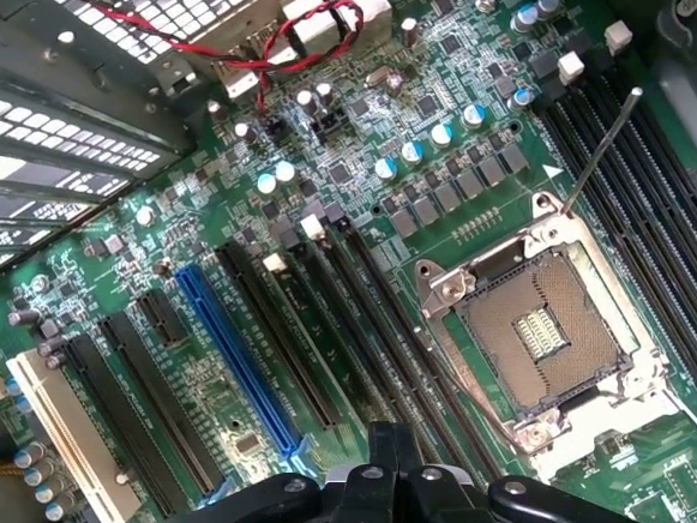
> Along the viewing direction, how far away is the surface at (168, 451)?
Approximately 8.5 inches
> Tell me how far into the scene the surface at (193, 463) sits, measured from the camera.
Approximately 8.0 inches
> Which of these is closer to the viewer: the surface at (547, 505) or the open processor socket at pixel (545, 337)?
The surface at (547, 505)
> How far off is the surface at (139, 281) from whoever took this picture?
Approximately 8.3 inches
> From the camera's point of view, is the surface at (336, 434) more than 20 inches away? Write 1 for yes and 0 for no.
0
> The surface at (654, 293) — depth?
Approximately 7.5 inches
